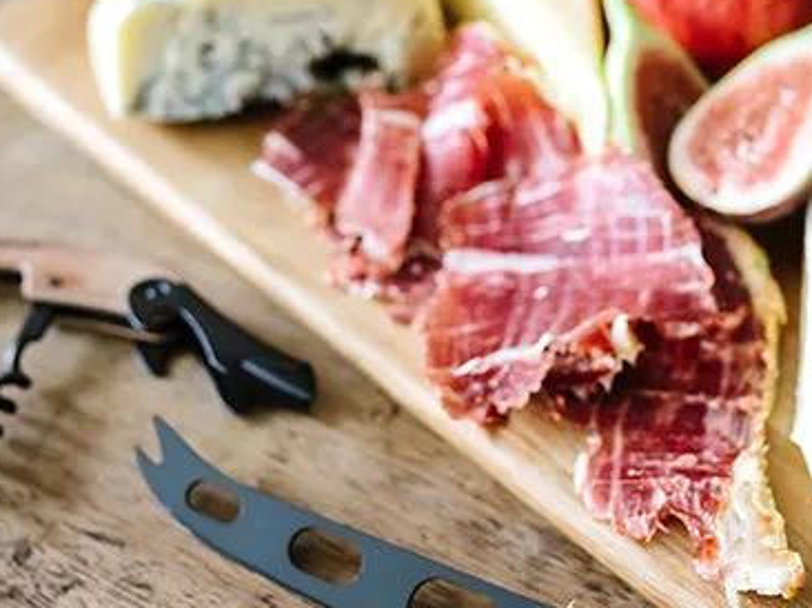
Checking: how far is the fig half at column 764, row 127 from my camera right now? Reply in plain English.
Close to 62.3 cm.
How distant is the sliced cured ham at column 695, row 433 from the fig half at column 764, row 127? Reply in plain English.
They're about 9.0 cm apart.
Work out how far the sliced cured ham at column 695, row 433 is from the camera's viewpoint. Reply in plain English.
It's about 57.7 cm away.
